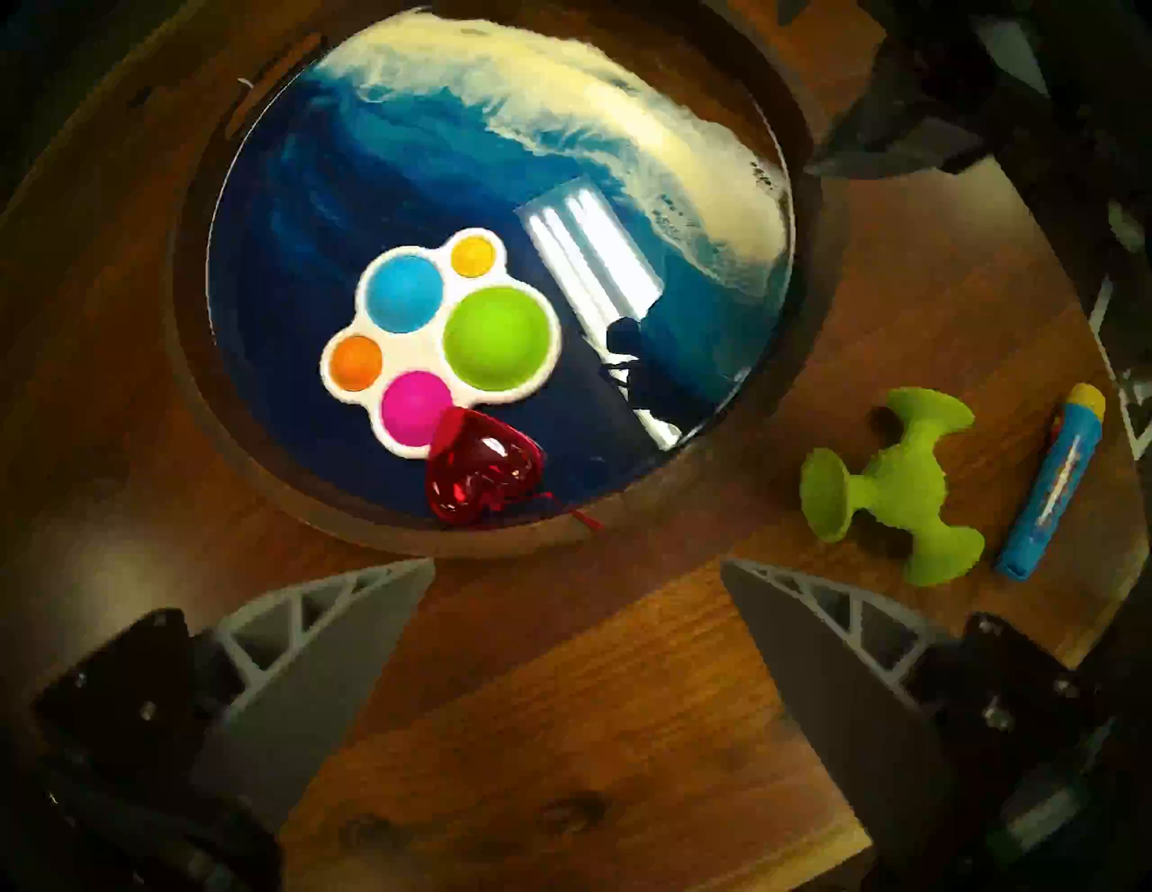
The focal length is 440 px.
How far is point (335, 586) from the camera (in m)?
0.084
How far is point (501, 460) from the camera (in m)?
0.225
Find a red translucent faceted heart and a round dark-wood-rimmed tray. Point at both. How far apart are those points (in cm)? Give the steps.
Red translucent faceted heart: at (480, 468), depth: about 22.6 cm
Round dark-wood-rimmed tray: at (288, 408), depth: about 25.5 cm
Difference across the image: about 13.3 cm
Depth difference = 25.5 - 22.6 = 2.9 cm
Total distance = sqrt(difference across the image^2 + depth difference^2) = sqrt(13.3^2 + 2.9^2) = 13.6 cm
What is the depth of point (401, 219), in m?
0.260
